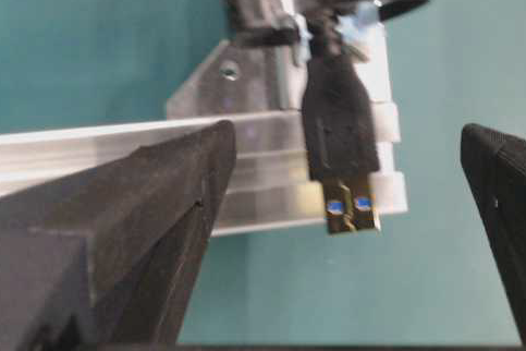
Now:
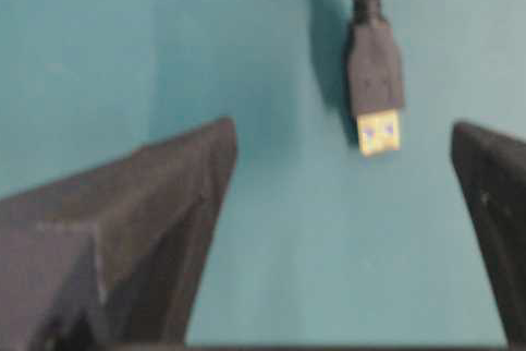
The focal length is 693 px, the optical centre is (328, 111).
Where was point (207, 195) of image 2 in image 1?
on the gripper
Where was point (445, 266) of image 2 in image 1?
out of view
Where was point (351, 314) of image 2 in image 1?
out of view
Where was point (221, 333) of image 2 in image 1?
out of view
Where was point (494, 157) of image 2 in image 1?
on the gripper
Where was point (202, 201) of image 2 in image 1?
on the gripper
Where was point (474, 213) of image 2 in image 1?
on the gripper
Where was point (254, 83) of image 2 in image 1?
out of view
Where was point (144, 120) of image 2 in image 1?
out of view
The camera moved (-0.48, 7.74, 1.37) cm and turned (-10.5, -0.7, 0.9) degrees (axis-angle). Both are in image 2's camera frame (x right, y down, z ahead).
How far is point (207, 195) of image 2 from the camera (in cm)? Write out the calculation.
In image 1: it moves with the camera, so can't triangulate
Estimated depth ≈ 14.5 cm
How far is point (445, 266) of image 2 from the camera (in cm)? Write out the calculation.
In image 1: out of view, so can't triangulate
Estimated depth ≈ 22.2 cm
